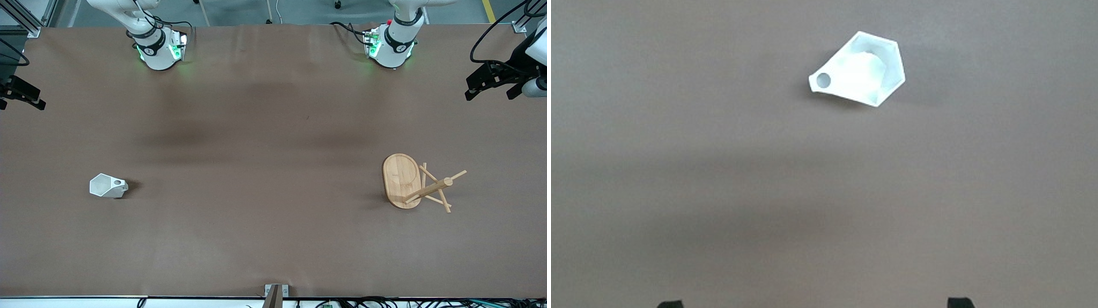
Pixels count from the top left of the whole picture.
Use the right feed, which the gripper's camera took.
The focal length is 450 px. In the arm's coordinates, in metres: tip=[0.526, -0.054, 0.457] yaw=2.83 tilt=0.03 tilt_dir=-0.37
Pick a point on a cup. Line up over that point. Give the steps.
Cup: at (861, 74)
Going straight down, the gripper lands at: (845, 149)
Gap right in the image ≈ 0.024 m
Gap up in the image ≈ 0.099 m
Image right, in the arm's axes = (cos(yaw), sin(yaw)) = (cos(2.83), sin(2.83)) = (-0.952, 0.307)
Image up, in the arm's axes = (-sin(yaw), cos(yaw)) = (-0.307, -0.952)
Move = gap right × image right + gap up × image up = 0.024 × (-0.952, 0.307) + 0.099 × (-0.307, -0.952) = (-0.053, -0.087) m
Goal = tip + move = (0.526, -0.054) + (-0.053, -0.087) = (0.473, -0.141) m
Length of the move = √((-0.053)² + (-0.087)²) = 0.102 m
Already lined up (within 0.02 m)? 0.102 ≥ 0.02, so no
